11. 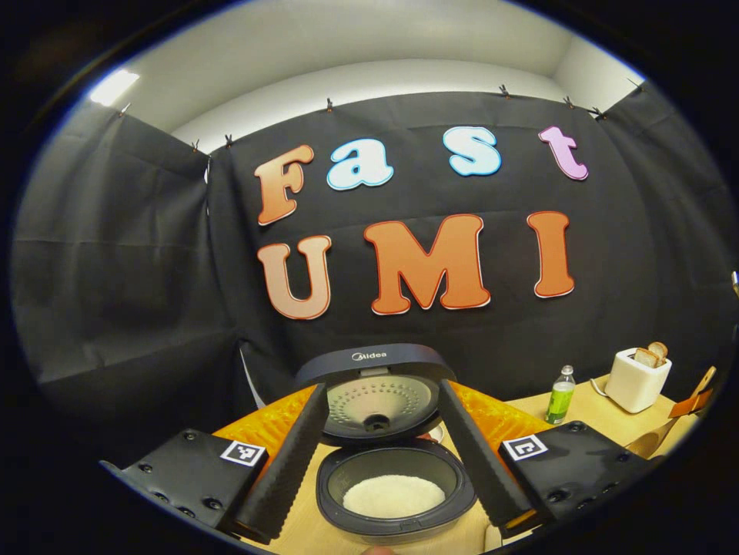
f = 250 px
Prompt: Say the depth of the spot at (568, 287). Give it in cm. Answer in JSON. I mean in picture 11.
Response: {"answer_cm": 58.1}

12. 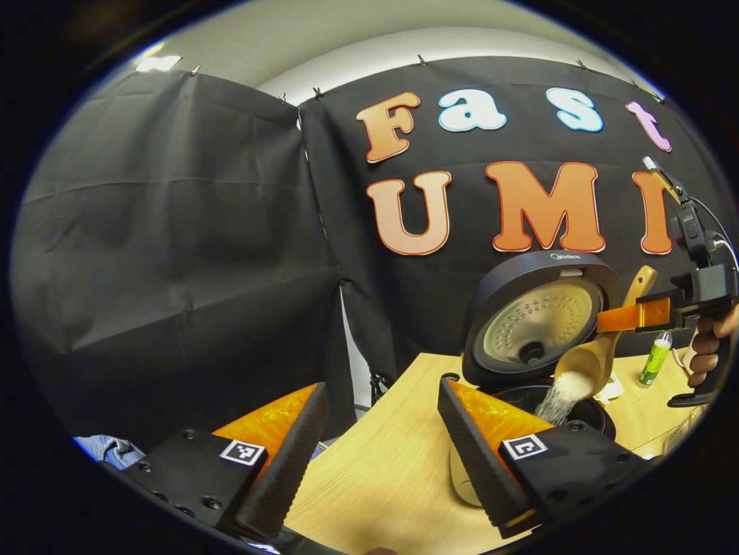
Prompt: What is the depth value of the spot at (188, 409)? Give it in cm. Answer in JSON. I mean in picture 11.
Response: {"answer_cm": 56.5}

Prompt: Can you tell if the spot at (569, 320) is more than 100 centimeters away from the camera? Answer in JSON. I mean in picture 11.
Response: {"answer": false}

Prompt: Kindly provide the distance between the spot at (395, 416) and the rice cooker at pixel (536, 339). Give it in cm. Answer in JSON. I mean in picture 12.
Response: {"answer_cm": 37.0}

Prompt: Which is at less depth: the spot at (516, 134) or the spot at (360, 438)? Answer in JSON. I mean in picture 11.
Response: {"answer": "spot at (360, 438)"}

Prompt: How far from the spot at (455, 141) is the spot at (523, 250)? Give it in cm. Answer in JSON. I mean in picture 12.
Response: {"answer_cm": 45.5}

